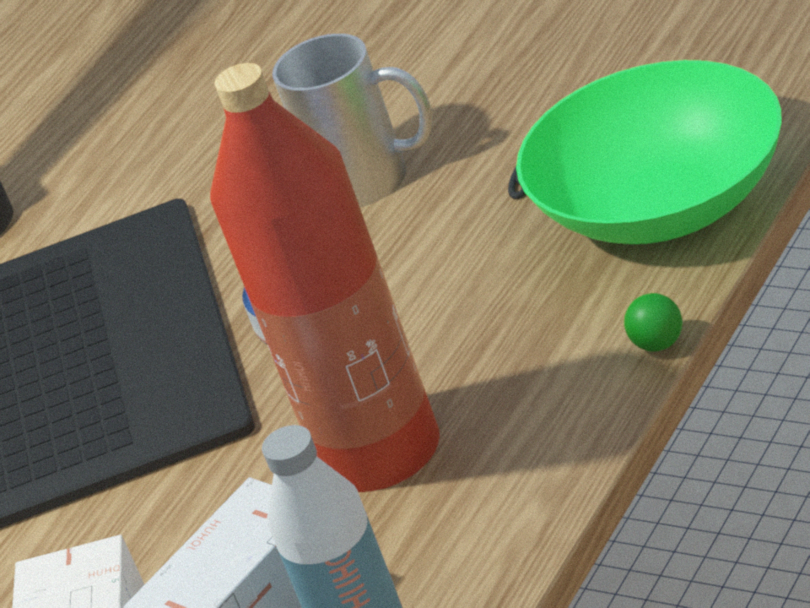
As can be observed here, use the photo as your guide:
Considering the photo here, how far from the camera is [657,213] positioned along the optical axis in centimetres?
193.9

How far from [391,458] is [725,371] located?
121.3 cm

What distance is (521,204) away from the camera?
2002 mm

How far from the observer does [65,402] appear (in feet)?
6.382

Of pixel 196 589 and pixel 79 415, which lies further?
pixel 79 415

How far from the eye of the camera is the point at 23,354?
6.582 feet

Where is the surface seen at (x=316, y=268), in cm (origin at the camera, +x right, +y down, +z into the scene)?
(-5.6, -2.2, 168.1)

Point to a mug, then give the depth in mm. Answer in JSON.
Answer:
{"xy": [351, 109], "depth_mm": 2009}

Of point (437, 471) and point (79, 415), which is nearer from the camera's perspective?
point (437, 471)

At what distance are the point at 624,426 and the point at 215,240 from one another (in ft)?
1.459

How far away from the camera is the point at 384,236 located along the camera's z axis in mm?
2019

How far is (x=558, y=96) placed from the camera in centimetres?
210.3

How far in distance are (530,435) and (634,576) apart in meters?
0.963

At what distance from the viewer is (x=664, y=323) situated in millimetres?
1797

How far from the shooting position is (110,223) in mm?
2116

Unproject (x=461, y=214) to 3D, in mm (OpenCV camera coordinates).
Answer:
(43, -67, 2013)

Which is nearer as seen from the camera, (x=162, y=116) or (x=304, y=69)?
(x=304, y=69)

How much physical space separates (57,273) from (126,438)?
0.236m
